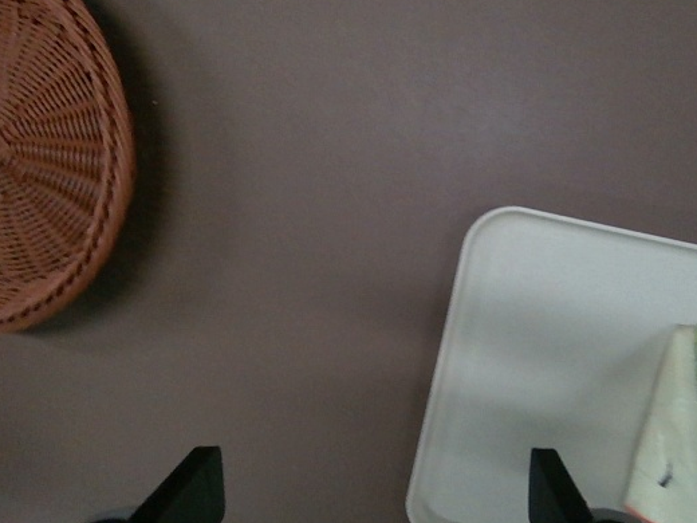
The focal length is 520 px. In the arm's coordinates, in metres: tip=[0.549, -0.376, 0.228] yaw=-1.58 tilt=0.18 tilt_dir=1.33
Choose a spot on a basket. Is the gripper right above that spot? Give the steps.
Basket: pixel (39, 145)
Going straight down, the gripper lands at: (453, 321)
Offset right in the picture ≈ -0.321 m
Offset up in the picture ≈ 0.135 m
Picture right, in the arm's axes = (cos(yaw), sin(yaw)) = (cos(-1.58), sin(-1.58)) = (-0.009, -1.000)
Picture up, in the arm's axes = (-sin(yaw), cos(yaw)) = (1.000, -0.009)
Move = offset right × picture right + offset up × picture up = -0.321 × (-0.009, -1.000) + 0.135 × (1.000, -0.009) = (0.138, 0.320) m
New position = tip + move = (0.549, -0.376) + (0.138, 0.320) = (0.687, -0.056) m
Distance to move = √(0.138² + 0.320²) = 0.348 m
Lined up (within 0.02 m)? 0.348 ≥ 0.02, so no
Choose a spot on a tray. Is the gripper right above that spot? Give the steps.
Tray: pixel (550, 349)
Going straight down, the gripper lands at: (453, 321)
Offset right in the picture ≈ 0.069 m
Offset up in the picture ≈ -0.018 m
Picture right, in the arm's axes = (cos(yaw), sin(yaw)) = (cos(-1.58), sin(-1.58)) = (-0.009, -1.000)
Picture up, in the arm's axes = (-sin(yaw), cos(yaw)) = (1.000, -0.009)
Move = offset right × picture right + offset up × picture up = 0.069 × (-0.009, -1.000) + (-0.018) × (1.000, -0.009) = (-0.019, -0.069) m
New position = tip + move = (0.549, -0.376) + (-0.019, -0.069) = (0.530, -0.445) m
Distance to move = √((-0.019)² + (-0.069)²) = 0.072 m
Lined up (within 0.02 m)? 0.072 ≥ 0.02, so no
